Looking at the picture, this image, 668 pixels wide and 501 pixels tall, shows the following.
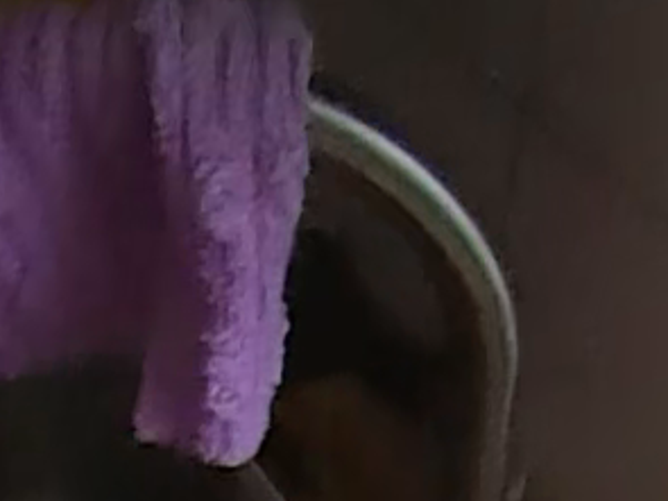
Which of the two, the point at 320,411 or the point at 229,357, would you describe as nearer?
the point at 229,357

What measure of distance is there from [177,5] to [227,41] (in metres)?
0.015

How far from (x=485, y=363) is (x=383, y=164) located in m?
0.094

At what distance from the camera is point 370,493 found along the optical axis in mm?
601

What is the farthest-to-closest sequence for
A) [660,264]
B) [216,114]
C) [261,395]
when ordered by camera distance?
[660,264] > [261,395] > [216,114]

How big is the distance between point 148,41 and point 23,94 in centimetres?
4.3

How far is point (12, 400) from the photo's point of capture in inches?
35.65

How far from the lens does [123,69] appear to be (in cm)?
32.2

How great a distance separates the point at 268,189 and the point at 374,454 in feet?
0.900

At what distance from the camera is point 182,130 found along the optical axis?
1.067 ft

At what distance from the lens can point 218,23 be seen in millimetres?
320

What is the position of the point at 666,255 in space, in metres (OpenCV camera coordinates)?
(0.129, 0.002, 0.516)

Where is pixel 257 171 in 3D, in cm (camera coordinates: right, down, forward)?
(-2.0, -2.0, 33.7)

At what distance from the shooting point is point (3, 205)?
34.9cm

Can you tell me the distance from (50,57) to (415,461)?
31.5cm

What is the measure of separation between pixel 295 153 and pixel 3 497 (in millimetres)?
685

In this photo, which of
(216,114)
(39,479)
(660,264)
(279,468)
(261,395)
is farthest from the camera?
(39,479)

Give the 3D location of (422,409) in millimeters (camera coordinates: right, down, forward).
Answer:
(38, 69, 575)

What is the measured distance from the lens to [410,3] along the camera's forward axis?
1.458 ft

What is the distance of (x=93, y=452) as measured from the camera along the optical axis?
938mm

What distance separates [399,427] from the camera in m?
0.582

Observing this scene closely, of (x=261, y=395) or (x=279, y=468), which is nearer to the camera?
(x=261, y=395)

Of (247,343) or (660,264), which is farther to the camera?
(660,264)
